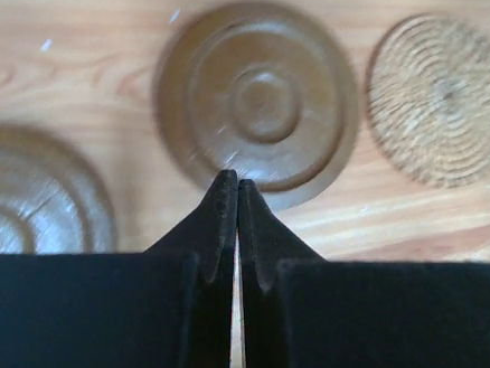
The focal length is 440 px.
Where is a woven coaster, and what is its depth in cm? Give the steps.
Location: (440, 90)
Opposite edges: (440, 16), (440, 186)
Span in pixels = 186 - 16 = 170 px
Physical span ~ 10.6 cm
Distance from the camera = focal length * physical span / span in pixels = 440 * 10.6 / 170 = 27.4 cm
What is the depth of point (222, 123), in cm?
22.2
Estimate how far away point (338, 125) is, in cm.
23.8
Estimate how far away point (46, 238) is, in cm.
19.2
